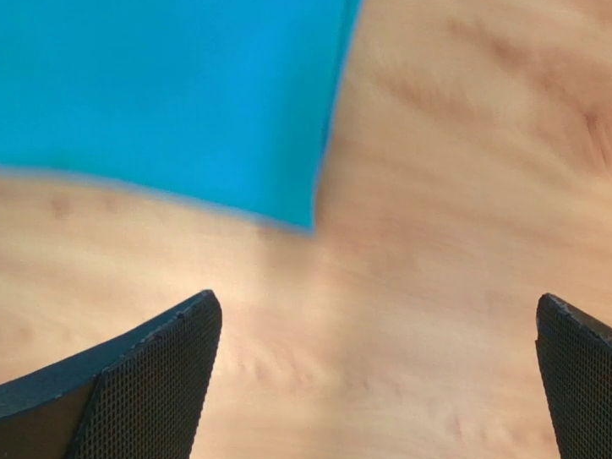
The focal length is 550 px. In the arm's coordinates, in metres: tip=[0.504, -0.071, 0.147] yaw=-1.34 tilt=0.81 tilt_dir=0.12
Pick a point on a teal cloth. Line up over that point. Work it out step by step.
Teal cloth: pixel (118, 53)
Going straight down, the gripper lands at: (346, 256)
Gap right in the image ~ -0.108 m
Gap up in the image ~ 0.096 m
Image right, in the arm's axes = (cos(yaw), sin(yaw)) = (cos(-1.34), sin(-1.34)) = (0.229, -0.973)
Image up, in the arm's axes = (-sin(yaw), cos(yaw)) = (0.973, 0.229)
Move = gap right * image right + gap up * image up = -0.108 * (0.229, -0.973) + 0.096 * (0.973, 0.229) = (0.069, 0.127) m
Goal = tip + move = (0.504, -0.071) + (0.069, 0.127) = (0.573, 0.056) m
Length of the move = sqrt(0.069**2 + 0.127**2) = 0.145 m
Lined up already (within 0.02 m)? 0.145 >= 0.02, so no
